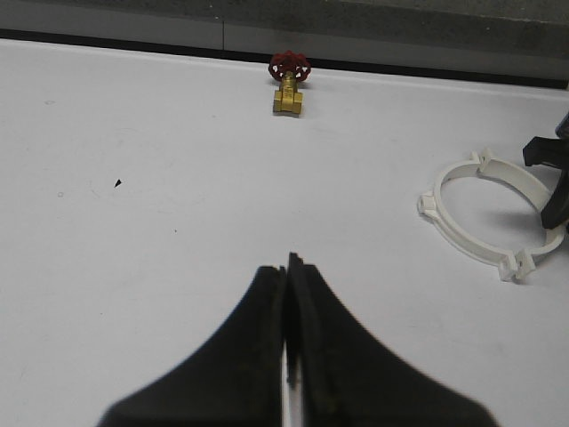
1. What depth does the camera see the spot at [52, 108] at?
[A] 49 cm
[B] 186 cm
[C] 96 cm
[A]
2. The spot at [181, 269] further away than the spot at [419, 111]?
[A] Yes
[B] No
[B]
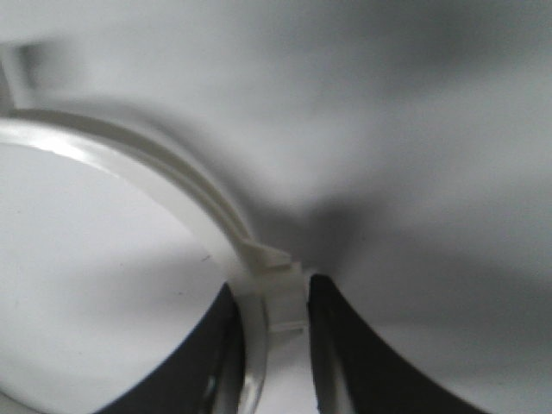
3. What depth does the camera see the spot at [230, 282] at?
[A] 21 cm
[B] 10 cm
[C] 5 cm
[B]
4. The spot at [54, 132] further away than the spot at [364, 264]?
[A] Yes
[B] No
[B]
